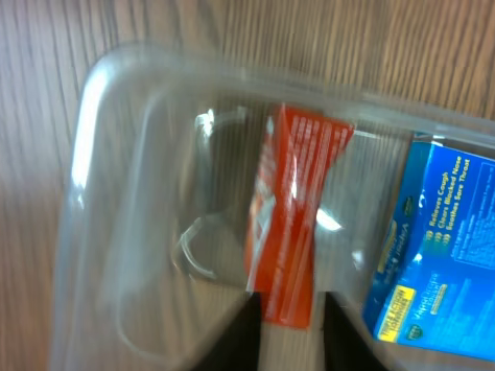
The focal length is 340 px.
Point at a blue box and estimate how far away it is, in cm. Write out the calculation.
Location: (478, 207)
Edges: (436, 349), (491, 160)
Span in the image = sqrt((491 - 436)**2 + (349 - 160)**2) = 197 px
True span ~ 10.9 cm
Depth = focal length * true span / span in the image = 340 * 10.9 / 197 = 18.8 cm
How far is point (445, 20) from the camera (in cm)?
19.1
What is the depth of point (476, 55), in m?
0.196
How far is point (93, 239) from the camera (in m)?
0.206
